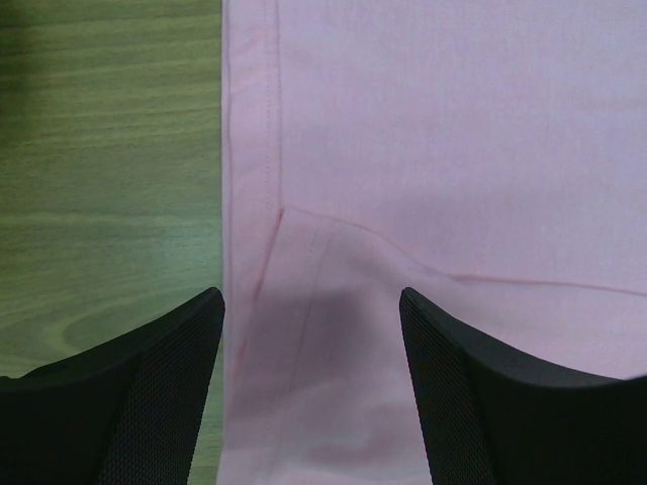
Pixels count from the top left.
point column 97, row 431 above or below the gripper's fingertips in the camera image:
below
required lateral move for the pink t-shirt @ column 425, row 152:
right
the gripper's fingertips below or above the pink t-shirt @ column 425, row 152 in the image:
below
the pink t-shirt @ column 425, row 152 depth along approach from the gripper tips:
69 millimetres
